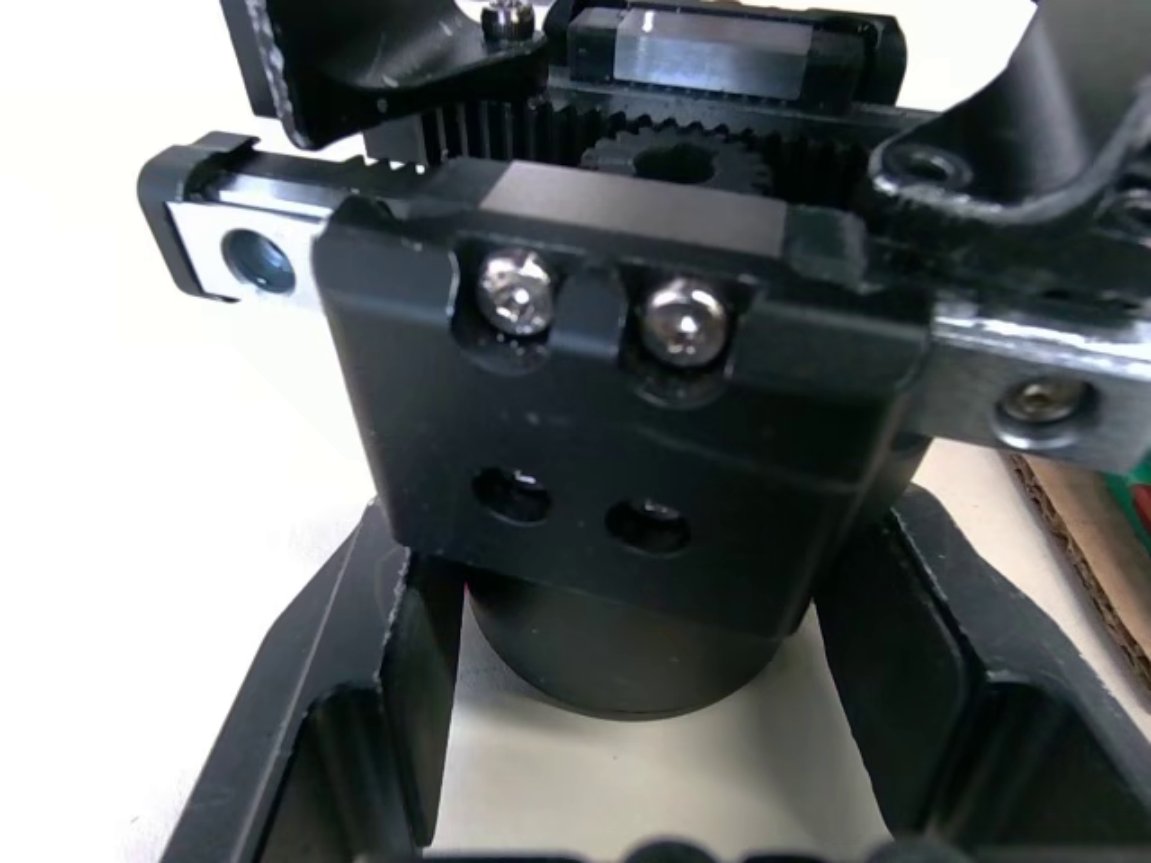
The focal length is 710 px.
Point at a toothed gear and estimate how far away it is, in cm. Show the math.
Location: (689, 157)
Endpoints: (598, 144), (769, 169)
Span in the image = sqrt((769 - 598)**2 + (169 - 144)**2) = 173 px
Physical span ~ 1.5 cm
Depth = focal length * physical span / span in the image = 710 * 1.5 / 173 = 6.2 cm
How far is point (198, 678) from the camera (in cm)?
9.2
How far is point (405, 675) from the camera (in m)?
0.065
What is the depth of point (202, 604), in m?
0.098
